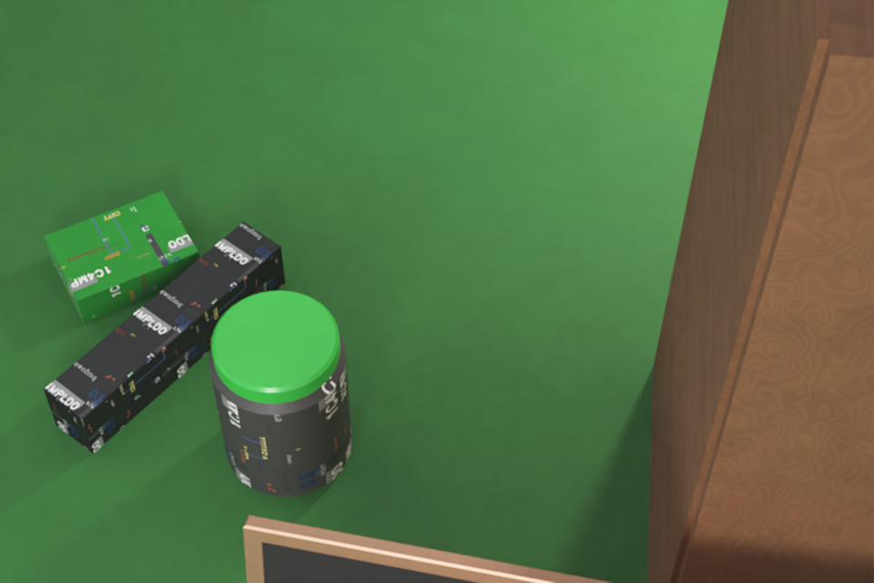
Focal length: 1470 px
- straight-line distance the box located at <161, 338> to the jar located at <281, 393>: 15.0 cm
- spatial distance the surface at <355, 360> to the surface at <260, 359>: 15.4 cm
- distance between the surface at <269, 148> and the surface at <299, 406>: 32.8 cm
- farthest of the jar located at <281, 393> and the surface at <873, 287>: The jar located at <281, 393>
